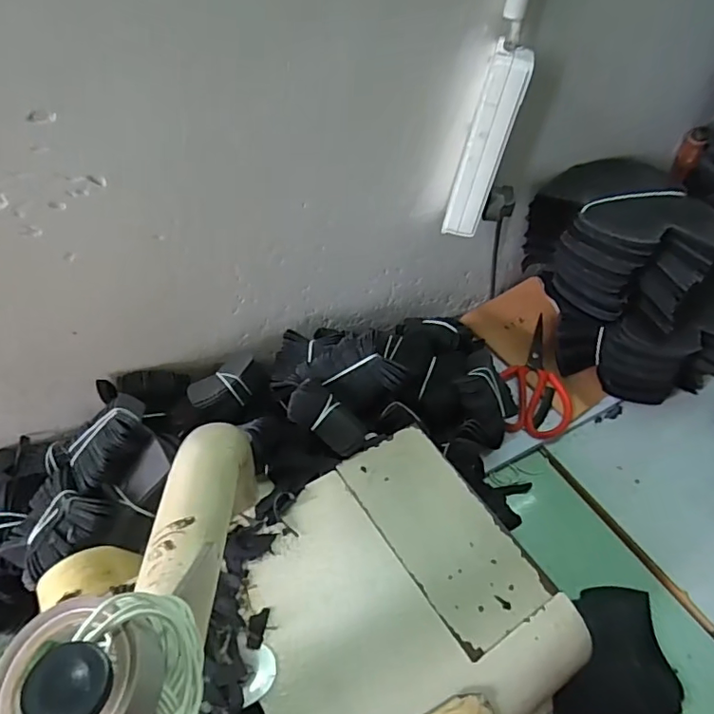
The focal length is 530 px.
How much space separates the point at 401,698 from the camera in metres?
0.342

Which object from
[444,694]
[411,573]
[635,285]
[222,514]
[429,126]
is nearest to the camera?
[222,514]

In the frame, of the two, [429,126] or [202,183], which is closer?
[202,183]

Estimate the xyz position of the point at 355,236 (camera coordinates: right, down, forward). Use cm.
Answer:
(-0.1, -12.4, 54.7)

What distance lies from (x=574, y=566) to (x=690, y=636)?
0.380 feet

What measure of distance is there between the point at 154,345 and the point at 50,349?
0.089 metres

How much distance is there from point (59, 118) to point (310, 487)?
316 mm

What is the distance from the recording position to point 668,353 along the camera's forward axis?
0.633 metres

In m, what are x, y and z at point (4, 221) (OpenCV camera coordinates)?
(-0.239, -0.092, 0.358)

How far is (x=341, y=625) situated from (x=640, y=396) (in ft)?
1.705

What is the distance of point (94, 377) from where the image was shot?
1.614ft

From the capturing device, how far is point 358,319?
0.643m

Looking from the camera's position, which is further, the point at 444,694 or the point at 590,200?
the point at 590,200

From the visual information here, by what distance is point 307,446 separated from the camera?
0.470m

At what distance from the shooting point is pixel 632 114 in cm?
61.6

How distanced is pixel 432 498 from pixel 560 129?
1.399 ft

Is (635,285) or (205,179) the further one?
(635,285)

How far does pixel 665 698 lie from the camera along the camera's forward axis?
18.26 inches

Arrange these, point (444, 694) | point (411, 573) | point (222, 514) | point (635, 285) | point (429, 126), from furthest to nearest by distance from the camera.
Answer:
point (635, 285) > point (429, 126) > point (411, 573) > point (444, 694) > point (222, 514)

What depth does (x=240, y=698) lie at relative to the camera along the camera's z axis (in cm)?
33.4

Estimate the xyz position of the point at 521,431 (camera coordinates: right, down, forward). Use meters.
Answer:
(0.203, 0.092, 0.650)

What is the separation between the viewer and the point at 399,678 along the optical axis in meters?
0.350

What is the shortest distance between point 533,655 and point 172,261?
1.352ft
